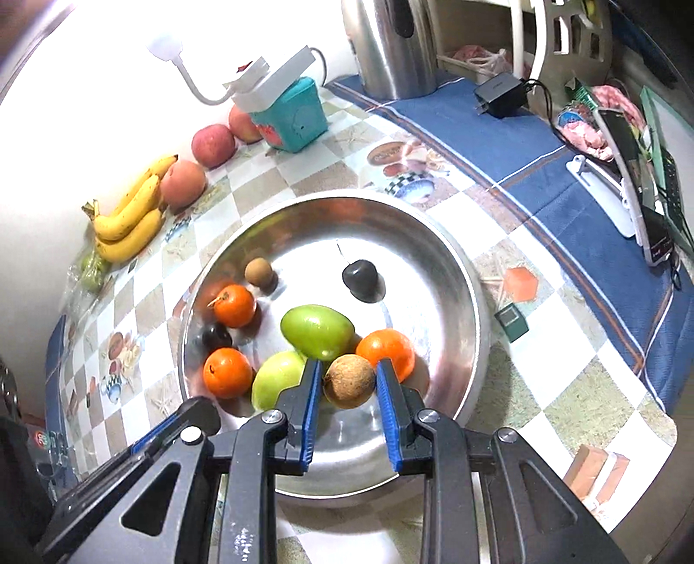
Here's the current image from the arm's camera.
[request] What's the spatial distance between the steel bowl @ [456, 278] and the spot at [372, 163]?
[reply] 16.9 centimeters
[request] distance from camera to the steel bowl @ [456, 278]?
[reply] 16.2 centimeters
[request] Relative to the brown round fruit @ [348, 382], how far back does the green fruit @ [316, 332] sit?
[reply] 4.9 centimeters
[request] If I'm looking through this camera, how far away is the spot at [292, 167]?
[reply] 29.3 centimeters
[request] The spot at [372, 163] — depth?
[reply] 25.9 centimeters
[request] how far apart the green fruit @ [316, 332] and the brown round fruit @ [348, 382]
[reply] 5.5 centimeters
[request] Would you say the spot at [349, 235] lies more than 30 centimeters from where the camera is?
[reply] no
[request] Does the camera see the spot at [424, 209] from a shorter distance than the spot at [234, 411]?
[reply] no
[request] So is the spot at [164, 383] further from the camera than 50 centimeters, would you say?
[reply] no
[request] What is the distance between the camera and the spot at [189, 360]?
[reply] 19.2 centimeters
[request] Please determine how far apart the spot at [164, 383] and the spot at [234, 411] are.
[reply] 10.9 centimeters
